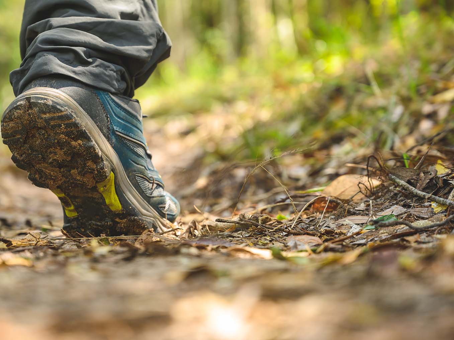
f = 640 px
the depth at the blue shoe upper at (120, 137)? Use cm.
approx. 74.5 centimetres
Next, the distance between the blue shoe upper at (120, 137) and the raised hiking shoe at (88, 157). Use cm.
approx. 6.6 centimetres
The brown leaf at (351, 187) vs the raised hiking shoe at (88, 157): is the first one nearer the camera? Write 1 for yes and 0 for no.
0
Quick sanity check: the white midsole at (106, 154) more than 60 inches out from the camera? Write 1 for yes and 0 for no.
0
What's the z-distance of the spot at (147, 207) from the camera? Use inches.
approx. 30.5 inches
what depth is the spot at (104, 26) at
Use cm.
approx. 73.2 centimetres
